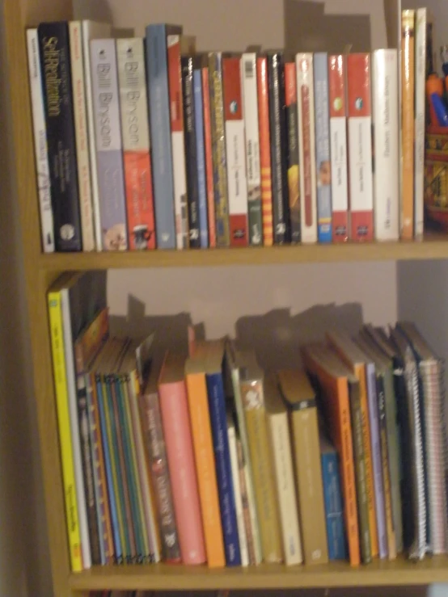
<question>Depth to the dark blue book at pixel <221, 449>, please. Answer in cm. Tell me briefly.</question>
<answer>About 93.4 cm from the camera.</answer>
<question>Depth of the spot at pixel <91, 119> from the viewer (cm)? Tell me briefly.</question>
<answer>88.4 cm from the camera.</answer>
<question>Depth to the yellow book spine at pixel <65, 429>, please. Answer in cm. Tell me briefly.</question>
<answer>Depth: 92.9 cm.</answer>
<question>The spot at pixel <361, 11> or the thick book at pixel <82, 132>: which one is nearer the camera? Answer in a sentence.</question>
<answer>The thick book at pixel <82, 132> is closest.</answer>
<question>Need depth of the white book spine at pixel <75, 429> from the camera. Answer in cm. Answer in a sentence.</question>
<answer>It's 93.1 cm away.</answer>
